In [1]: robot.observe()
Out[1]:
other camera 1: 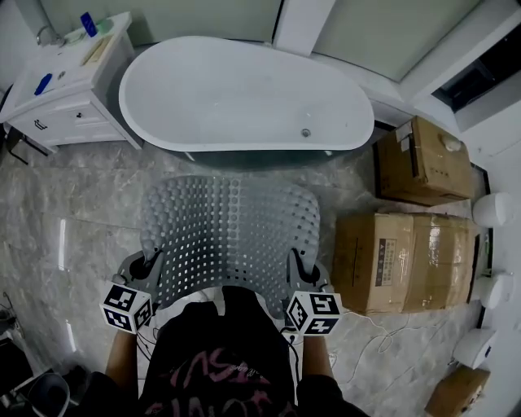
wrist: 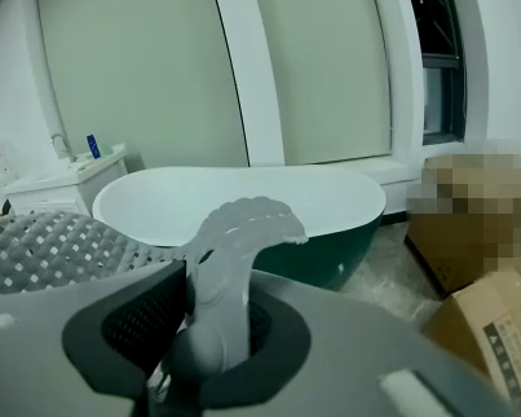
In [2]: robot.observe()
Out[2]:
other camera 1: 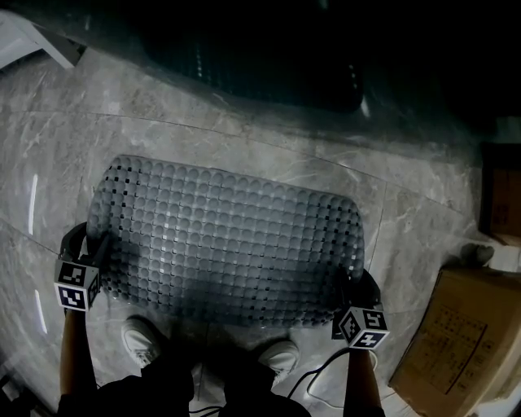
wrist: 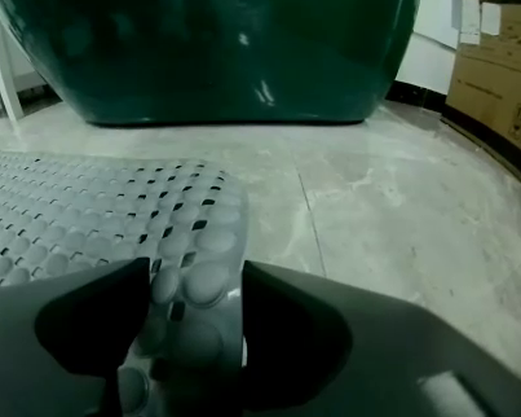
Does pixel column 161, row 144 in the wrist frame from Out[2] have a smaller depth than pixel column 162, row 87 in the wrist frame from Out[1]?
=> yes
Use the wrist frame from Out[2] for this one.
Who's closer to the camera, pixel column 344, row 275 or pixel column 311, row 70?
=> pixel column 344, row 275
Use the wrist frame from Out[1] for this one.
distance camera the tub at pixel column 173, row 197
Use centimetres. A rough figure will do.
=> ~103 cm
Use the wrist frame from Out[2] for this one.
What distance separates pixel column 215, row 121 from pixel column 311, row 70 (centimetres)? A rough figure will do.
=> ~20 cm
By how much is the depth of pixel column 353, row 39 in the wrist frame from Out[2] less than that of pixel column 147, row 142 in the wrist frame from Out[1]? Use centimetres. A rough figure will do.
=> 88 cm
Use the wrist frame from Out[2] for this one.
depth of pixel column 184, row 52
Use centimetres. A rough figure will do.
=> ~22 cm
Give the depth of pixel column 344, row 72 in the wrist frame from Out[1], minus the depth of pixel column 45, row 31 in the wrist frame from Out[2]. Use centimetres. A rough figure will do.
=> 88 cm
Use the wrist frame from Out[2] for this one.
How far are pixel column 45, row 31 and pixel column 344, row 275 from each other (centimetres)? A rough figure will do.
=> ~52 cm
